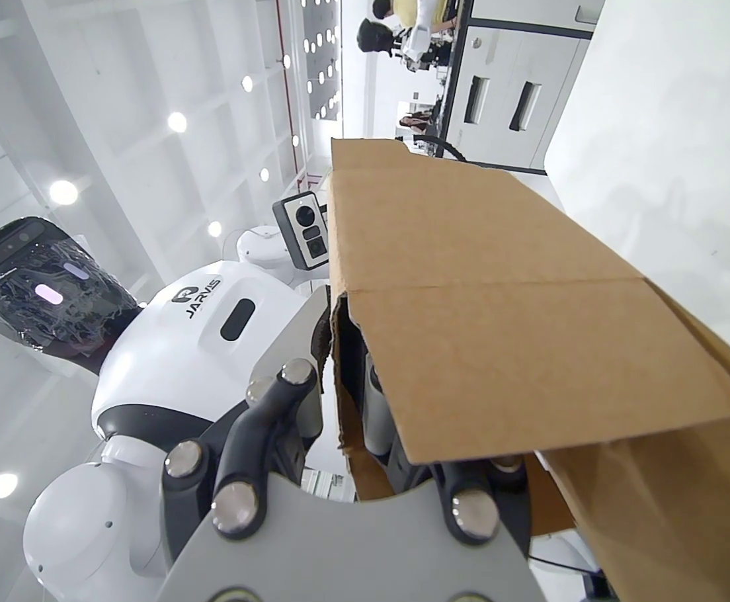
The spot at column 88, row 507 — depth? Reply in plain English.
The depth of the spot at column 88, row 507 is 0.282 m.
If I drew a straight line from the spot at column 73, row 243 to the spot at column 88, row 507, how long would it be? Reply in plain English.
The estimated distance from the spot at column 88, row 507 to the spot at column 73, row 243 is 0.393 m.
What's the depth of the spot at column 330, row 85 in this frame? Reply in plain English.
Seen from the camera, the spot at column 330, row 85 lies at a depth of 6.063 m.
